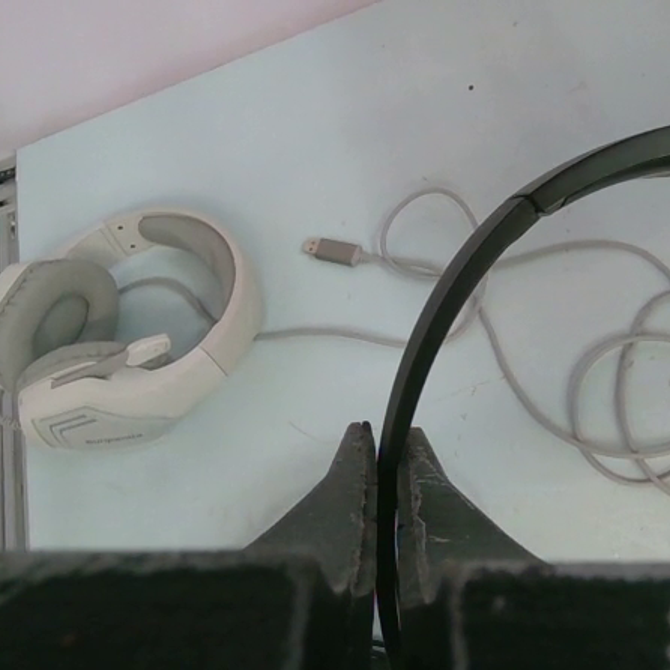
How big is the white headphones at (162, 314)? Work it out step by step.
Actual size ≈ 19.7 cm
Edge pixels: (3, 389), (250, 273)
Apparent size = √((250 - 3)² + (389 - 273)²) = 273 px
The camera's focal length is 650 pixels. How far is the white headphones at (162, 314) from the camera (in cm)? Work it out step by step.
Depth = focal length · actual size / apparent size = 650 · 19.7 / 273 = 46.9 cm
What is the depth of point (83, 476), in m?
0.509
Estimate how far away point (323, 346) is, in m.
0.499
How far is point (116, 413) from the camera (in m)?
0.439
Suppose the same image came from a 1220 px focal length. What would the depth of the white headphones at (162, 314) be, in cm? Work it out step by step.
Depth = focal length · actual size / apparent size = 1220 · 19.7 / 273 = 88.0 cm
